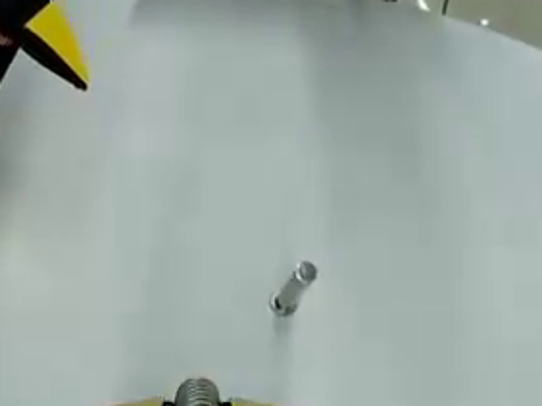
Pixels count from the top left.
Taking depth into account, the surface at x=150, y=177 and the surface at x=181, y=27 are 17.5cm apart.
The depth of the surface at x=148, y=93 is 31.2cm.
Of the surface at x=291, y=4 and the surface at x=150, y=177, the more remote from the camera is the surface at x=291, y=4.
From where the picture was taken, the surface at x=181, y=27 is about 36.0cm away.
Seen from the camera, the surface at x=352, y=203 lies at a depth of 28.7cm.
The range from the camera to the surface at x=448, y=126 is 34.5cm.
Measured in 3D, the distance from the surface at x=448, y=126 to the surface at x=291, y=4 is 20.4cm.
